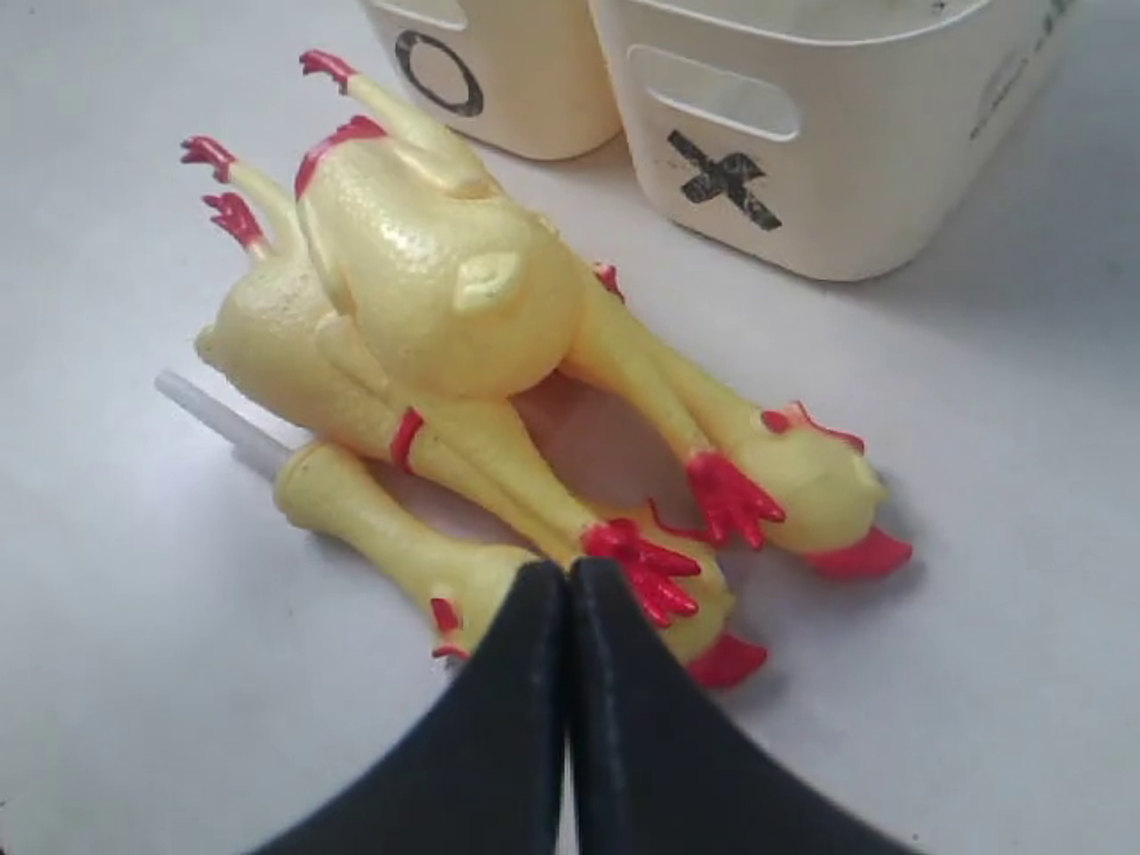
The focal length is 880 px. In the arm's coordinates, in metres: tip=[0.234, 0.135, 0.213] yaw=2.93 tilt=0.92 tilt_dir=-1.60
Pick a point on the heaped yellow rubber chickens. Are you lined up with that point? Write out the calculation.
Heaped yellow rubber chickens: at (447, 303)
Going straight down, the gripper lands at: (700, 808)
Gap right in the picture ≈ -0.061 m
Gap up in the picture ≈ 0.138 m
Picture right, in the arm's axes = (cos(yaw), sin(yaw)) = (cos(2.93), sin(2.93)) = (-0.978, 0.210)
Picture up, in the arm's axes = (-sin(yaw), cos(yaw)) = (-0.210, -0.978)
Move = gap right × picture right + gap up × picture up = -0.061 × (-0.978, 0.210) + 0.138 × (-0.210, -0.978) = (0.031, -0.148) m
New position = tip + move = (0.234, 0.135) + (0.031, -0.148) = (0.265, -0.013) m
Distance to move = √(0.031² + (-0.148)²) = 0.151 m
Lined up (within 0.02 m)? 0.151 ≥ 0.02, so no
